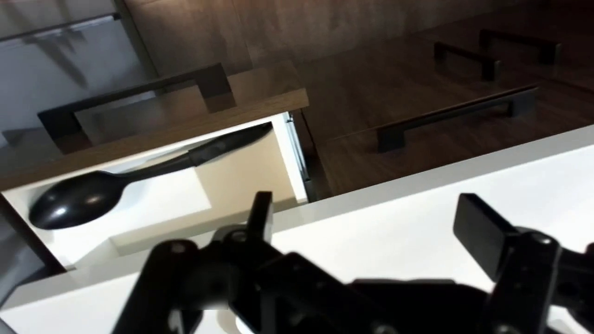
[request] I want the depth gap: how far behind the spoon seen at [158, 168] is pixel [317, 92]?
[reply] 371mm
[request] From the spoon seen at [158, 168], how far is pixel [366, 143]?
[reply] 291mm
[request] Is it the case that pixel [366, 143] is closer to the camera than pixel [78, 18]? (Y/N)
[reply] Y
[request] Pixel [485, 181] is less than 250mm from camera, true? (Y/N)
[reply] N
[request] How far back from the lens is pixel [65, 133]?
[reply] 435mm
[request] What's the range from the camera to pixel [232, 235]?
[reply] 114mm
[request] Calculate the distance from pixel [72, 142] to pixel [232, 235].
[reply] 380mm
